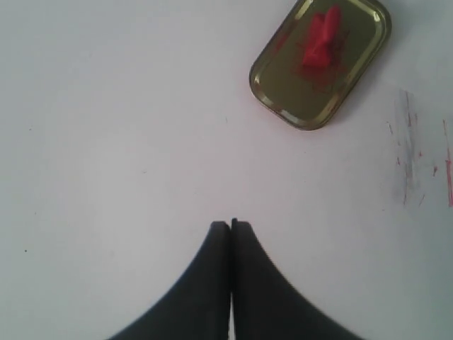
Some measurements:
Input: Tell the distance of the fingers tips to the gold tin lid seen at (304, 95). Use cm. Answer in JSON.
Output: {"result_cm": 22.5}
